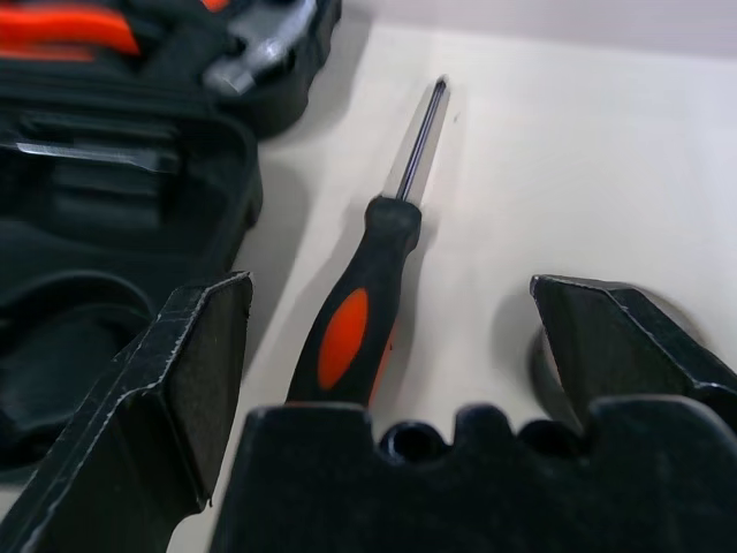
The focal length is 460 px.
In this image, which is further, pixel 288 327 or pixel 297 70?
pixel 297 70

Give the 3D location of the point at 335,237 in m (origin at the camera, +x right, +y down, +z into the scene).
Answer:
(-0.010, -0.014, 0.173)

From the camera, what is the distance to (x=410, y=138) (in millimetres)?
202

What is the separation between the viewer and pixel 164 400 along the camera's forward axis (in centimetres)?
5.8

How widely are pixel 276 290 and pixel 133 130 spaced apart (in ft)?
0.301

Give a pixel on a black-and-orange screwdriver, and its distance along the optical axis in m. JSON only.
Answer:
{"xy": [374, 277], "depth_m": 0.152}

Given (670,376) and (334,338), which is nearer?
(670,376)

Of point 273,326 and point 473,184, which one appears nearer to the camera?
point 273,326

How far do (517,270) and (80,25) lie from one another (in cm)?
23.0

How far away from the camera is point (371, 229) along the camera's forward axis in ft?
0.545

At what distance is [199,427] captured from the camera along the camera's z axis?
6.6cm

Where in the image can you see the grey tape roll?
(546,375)

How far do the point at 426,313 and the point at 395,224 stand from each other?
0.035 m

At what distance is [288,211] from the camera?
0.589 ft

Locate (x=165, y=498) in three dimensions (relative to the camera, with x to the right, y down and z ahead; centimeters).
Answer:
(-2.8, 3.1, 6.3)

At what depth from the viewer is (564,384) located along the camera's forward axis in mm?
90

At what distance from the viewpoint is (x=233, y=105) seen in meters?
0.187

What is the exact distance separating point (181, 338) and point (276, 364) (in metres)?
0.082

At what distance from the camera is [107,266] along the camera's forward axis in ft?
0.506
